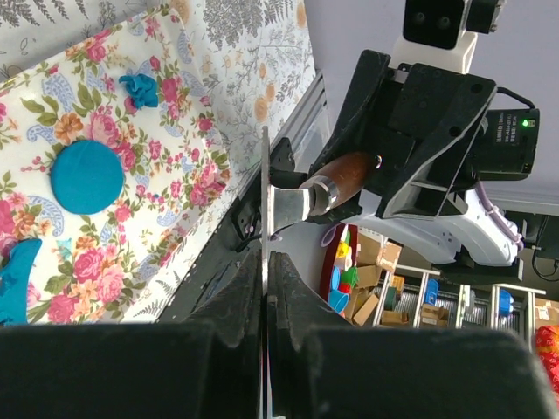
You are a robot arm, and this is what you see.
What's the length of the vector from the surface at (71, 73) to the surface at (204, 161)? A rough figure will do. 19 centimetres or so.
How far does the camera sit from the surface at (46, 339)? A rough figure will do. 3 centimetres.
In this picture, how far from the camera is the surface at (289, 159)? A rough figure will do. 66 centimetres.
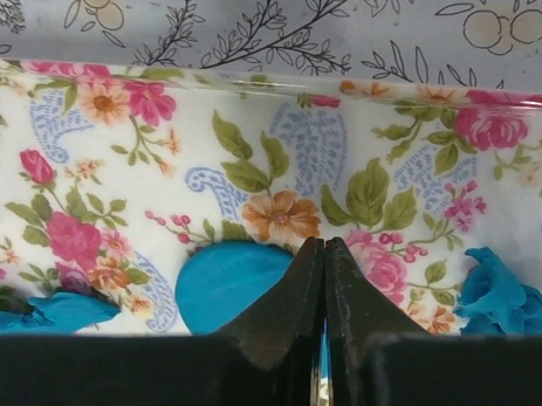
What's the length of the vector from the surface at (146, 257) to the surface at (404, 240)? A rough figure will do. 9 centimetres or so.
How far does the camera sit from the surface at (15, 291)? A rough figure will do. 23 centimetres.
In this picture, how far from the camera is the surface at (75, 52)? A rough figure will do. 16 centimetres.
